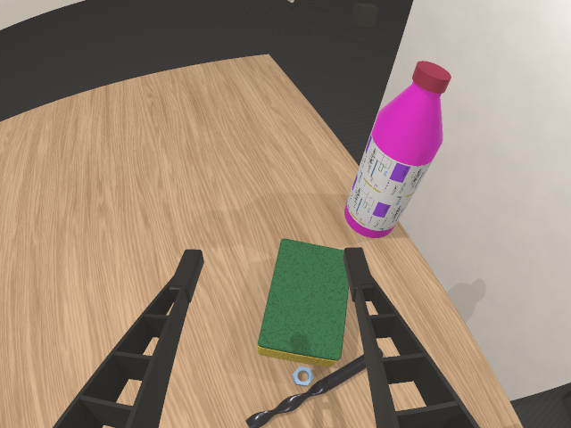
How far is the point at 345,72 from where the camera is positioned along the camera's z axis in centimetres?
199.6

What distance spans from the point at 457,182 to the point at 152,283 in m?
0.673

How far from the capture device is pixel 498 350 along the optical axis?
65.5cm

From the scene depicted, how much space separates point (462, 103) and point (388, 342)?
557 millimetres

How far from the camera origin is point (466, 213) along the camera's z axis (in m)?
0.688

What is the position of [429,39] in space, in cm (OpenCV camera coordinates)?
(32.6, -39.8, 62.5)

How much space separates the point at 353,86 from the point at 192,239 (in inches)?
72.22

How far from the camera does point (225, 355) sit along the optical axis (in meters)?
0.271

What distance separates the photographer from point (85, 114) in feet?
1.498

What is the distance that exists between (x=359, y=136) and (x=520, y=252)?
3.736ft

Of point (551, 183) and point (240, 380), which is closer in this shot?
point (240, 380)

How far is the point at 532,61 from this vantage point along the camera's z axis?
16.48 inches

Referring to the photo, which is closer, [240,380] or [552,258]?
[240,380]

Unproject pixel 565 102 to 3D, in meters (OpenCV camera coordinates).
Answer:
(0.466, -0.188, 0.385)

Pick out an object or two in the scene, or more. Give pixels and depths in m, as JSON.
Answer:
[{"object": "bottle", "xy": [398, 153], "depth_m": 0.264}, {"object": "nut", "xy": [307, 372], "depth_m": 0.261}, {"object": "sponge", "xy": [306, 305], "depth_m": 0.269}]

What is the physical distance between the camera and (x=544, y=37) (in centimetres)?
37.6

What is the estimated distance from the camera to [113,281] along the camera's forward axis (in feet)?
0.985

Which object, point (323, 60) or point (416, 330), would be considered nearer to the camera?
point (416, 330)
